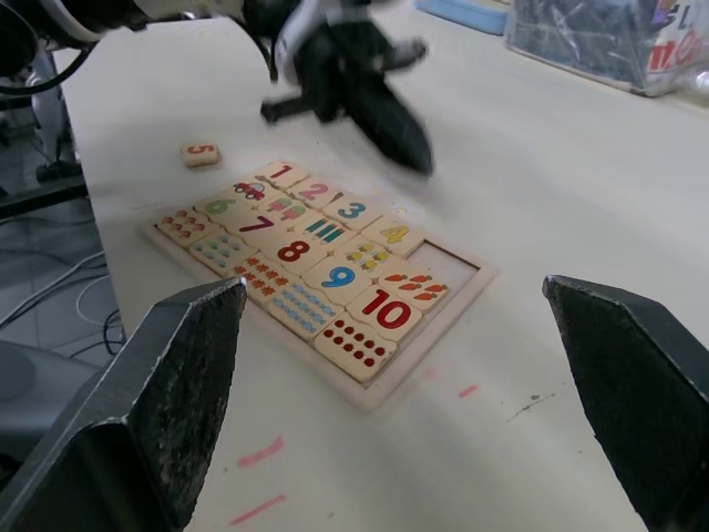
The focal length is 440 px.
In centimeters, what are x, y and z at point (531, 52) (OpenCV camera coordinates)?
(24.2, -28.9, 58.0)

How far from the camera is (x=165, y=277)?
255 millimetres

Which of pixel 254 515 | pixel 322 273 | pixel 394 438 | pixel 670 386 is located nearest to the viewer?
pixel 670 386

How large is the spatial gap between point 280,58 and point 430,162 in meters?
0.114

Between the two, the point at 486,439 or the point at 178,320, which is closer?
the point at 178,320

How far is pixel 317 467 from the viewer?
176 millimetres

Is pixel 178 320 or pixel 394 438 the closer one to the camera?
pixel 178 320

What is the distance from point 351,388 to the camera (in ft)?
0.666

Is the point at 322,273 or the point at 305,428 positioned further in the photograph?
the point at 322,273

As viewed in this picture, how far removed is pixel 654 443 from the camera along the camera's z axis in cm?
6.7

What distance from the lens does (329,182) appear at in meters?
0.327

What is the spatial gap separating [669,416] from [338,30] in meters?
0.254

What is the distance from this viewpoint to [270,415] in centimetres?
19.3

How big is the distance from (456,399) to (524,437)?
33mm

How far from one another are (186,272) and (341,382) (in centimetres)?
12.0

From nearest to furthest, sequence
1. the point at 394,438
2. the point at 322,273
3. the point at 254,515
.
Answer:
1. the point at 254,515
2. the point at 394,438
3. the point at 322,273

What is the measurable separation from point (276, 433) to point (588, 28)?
1.893 feet

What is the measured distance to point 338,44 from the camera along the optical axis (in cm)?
25.2

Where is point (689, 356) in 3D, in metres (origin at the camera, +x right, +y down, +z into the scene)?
(0.050, 0.014, 0.064)

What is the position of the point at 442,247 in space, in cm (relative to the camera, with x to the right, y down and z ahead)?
(5.8, -1.1, 28.3)

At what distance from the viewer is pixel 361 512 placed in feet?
0.539

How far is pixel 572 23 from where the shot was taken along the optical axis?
524 mm

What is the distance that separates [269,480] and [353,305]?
98 mm
